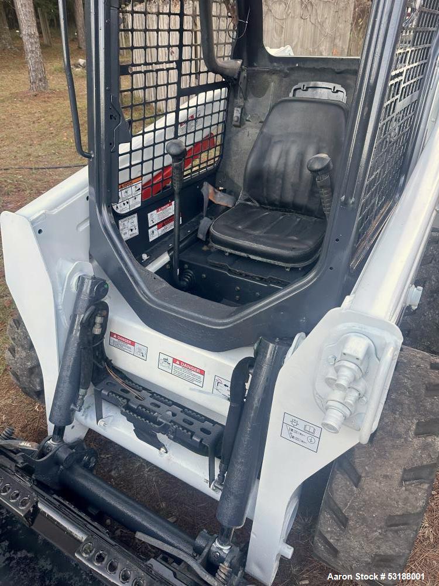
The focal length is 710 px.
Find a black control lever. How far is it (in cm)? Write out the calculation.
Position in the image: (177, 186)
Edges: (175, 140), (179, 288)
Apparent size = sqrt((179 - 175)^2 + (288 - 140)^2) = 148 px
True size ≈ 50.0 cm
Distance from the camera = focal length * true size / apparent size = 710 * 50.0 / 148 = 239.9 cm
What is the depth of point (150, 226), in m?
2.60
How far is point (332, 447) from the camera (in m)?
1.90
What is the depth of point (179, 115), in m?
2.63
